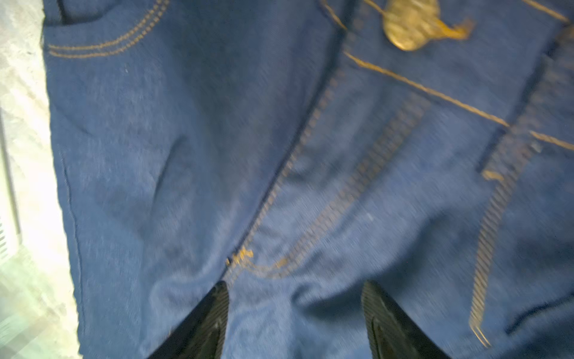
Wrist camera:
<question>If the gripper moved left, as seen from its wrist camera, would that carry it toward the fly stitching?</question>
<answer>yes</answer>
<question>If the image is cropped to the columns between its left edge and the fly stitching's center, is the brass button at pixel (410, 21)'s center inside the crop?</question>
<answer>no</answer>
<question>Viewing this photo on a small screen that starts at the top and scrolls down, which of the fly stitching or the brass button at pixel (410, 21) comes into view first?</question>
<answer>the brass button</answer>
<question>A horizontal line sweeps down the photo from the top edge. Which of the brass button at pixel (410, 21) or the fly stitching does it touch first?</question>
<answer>the brass button</answer>
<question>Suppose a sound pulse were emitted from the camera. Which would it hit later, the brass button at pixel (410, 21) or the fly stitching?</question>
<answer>the fly stitching</answer>
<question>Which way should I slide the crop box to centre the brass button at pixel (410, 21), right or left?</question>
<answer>right</answer>
